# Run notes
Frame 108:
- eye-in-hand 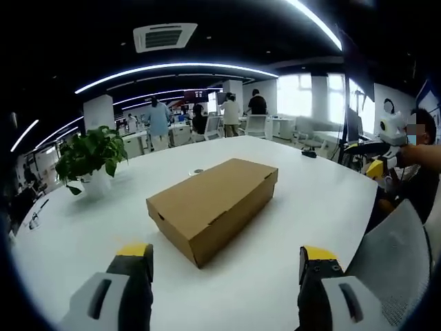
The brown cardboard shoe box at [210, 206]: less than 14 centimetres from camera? no
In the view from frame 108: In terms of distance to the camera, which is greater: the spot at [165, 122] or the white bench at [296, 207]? the spot at [165, 122]
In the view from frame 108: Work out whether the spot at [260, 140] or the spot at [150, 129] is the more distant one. the spot at [150, 129]
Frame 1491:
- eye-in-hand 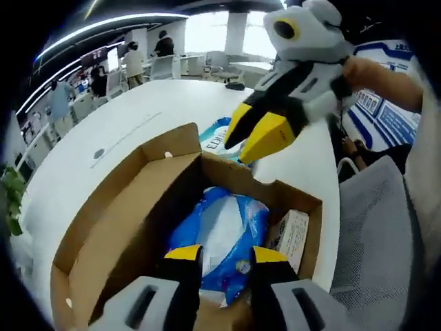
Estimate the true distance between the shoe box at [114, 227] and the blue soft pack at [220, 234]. 12 centimetres
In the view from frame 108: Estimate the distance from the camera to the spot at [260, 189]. 32 centimetres
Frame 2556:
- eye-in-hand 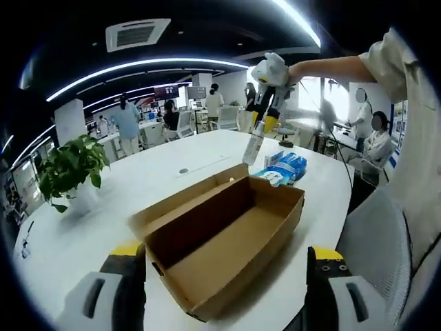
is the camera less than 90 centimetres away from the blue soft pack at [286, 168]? yes
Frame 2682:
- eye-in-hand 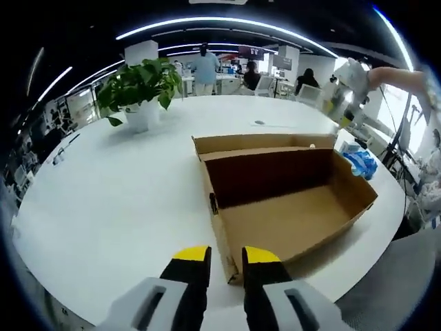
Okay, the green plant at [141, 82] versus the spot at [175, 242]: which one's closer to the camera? the spot at [175, 242]
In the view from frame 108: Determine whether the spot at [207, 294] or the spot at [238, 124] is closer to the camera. the spot at [207, 294]
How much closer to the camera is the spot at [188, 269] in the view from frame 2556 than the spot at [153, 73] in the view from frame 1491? 143 centimetres
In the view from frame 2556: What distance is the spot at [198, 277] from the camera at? 22 centimetres
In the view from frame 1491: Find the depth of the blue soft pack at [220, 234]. 14 centimetres
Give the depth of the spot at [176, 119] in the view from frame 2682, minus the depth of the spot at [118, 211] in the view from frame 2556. 18 centimetres
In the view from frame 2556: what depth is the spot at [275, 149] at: 80 centimetres
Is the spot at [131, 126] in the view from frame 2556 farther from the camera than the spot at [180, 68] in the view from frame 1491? no
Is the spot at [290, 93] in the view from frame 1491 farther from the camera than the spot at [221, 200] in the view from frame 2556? no
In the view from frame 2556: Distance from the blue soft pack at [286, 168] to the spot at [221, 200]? 31 centimetres
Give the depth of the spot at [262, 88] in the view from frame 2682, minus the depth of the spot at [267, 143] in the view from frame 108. 120 centimetres
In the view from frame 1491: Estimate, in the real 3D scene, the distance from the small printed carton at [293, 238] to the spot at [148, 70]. 369 centimetres
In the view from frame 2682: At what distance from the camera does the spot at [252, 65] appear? 205 centimetres
